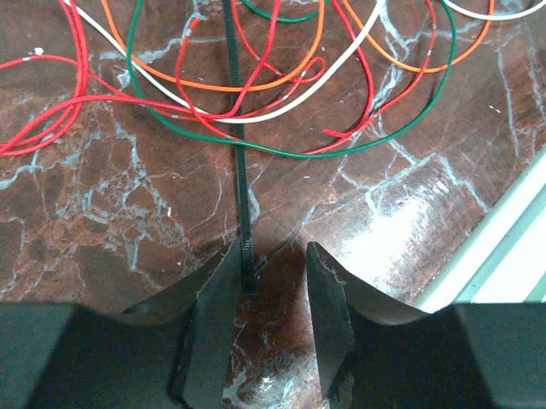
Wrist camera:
Query: Camera-to-spot at (507, 120) range? Give it in m. Digits only.
Result: 0.177
Query: Distance between the spot at (507, 120) and the spot at (481, 129) please
Give it in m. Digits only.
Result: 0.017
Query: Depth to the spot at (481, 129), please. Give it in m. Digits only.
Result: 0.175
